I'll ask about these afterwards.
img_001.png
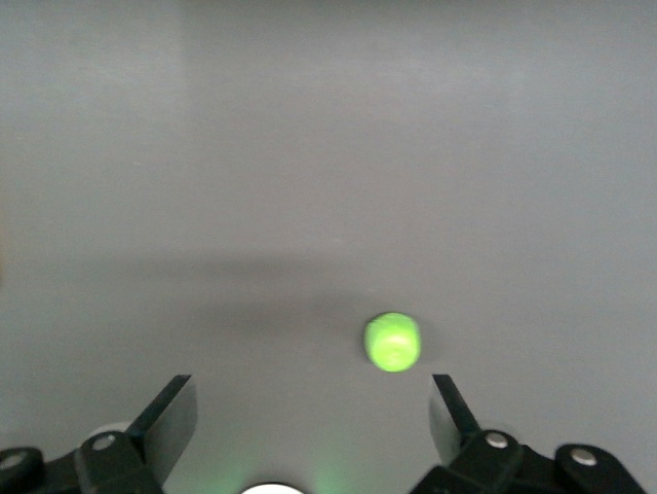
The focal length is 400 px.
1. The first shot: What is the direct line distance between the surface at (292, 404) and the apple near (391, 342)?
Around 21.0cm, point to point.
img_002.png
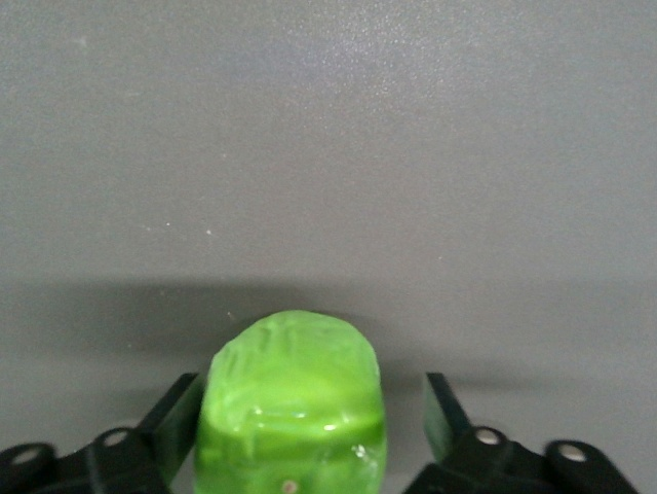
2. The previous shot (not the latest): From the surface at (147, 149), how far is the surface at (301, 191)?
About 21.5cm apart.
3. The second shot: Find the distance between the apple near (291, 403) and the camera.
It's about 11.3cm away.
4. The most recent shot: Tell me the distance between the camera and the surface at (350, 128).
Maybe 16.2cm.
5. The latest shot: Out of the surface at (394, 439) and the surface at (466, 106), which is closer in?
The nearer one is the surface at (466, 106).
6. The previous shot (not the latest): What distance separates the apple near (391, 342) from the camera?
Roughly 52.2cm.
